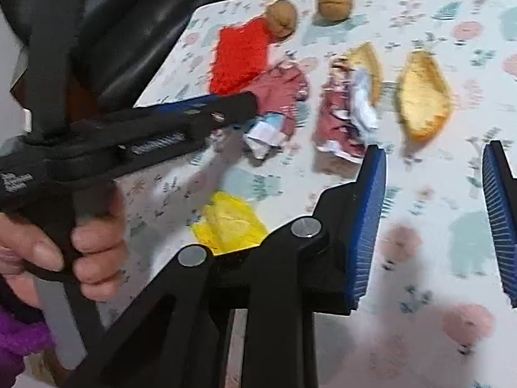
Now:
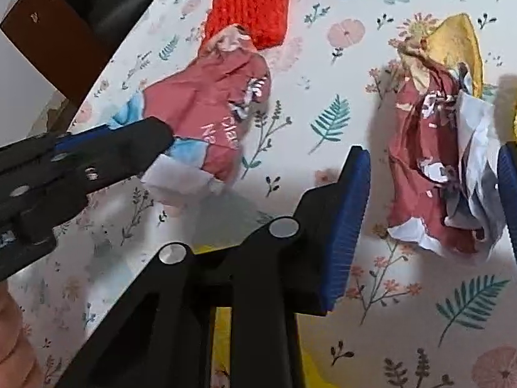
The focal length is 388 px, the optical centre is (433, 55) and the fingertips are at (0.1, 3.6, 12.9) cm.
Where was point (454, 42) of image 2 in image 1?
[363, 58]
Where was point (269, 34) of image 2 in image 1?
[256, 72]
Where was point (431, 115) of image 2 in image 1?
[344, 90]
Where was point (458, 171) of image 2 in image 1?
[355, 112]
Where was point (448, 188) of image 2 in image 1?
[350, 123]
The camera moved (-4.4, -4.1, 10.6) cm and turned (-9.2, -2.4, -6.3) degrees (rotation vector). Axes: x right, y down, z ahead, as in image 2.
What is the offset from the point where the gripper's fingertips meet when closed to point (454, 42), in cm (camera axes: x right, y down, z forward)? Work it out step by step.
Same point in image 1: (363, 58)
Lens distortion: small
Corrected for the turn = (363, 58) rotated by (9.2, 2.4, 6.3) degrees = (382, -11)
Disparity in x = 382 - 454 = -72 px
Pixels from centre = 382 - 433 = -51 px
Depth = (focal length * move right - pixels from centre * move ahead) / disparity = (388 * (-4.4) - (-51) * 10.6) / (-72) = (-1707.2 - (-540.6)) / (-72) = -1166.6 / (-72) = 16.2 cm
Right of the camera = (x - centre x) * depth / focal length = (454 - 433) * 16.2 / 388 = 0.9 cm
Down from the camera = (y - centre y) * depth / focal length = (42 - 55) * 16.2 / 388 = -0.5 cm
Offset = (right, down, depth) - fingertips = (0.9, -0.5, 16.2) - (0.1, 3.6, 12.9) = (0.8, -4.1, 3.3) cm
Between the fingers? no
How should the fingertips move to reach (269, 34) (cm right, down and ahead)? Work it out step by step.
Same point in image 1: (256, 72)
Lens distortion: noticeable, but triangulation still works here
Corrected for the turn = (256, 72) rotated by (9.2, 2.4, 6.3) degrees = (276, -9)
Disparity in y = -9 - 34 = -43 px
Pixels from centre = -9 - 55 = -64 px
Depth = (focal length * move down - pixels from centre * move ahead) / disparity = (388 * (-4.1) - (-64) * 10.6) / (-43) = (-1590.8 - (-678.4)) / (-43) = -912.4 / (-43) = 21.2 cm
Right of the camera: about -9.6 cm
Down from the camera: about -1.2 cm
Offset = (right, down, depth) - fingertips = (-9.6, -1.2, 21.2) - (0.1, 3.6, 12.9) = (-9.7, -4.8, 8.3) cm
Between the fingers? no
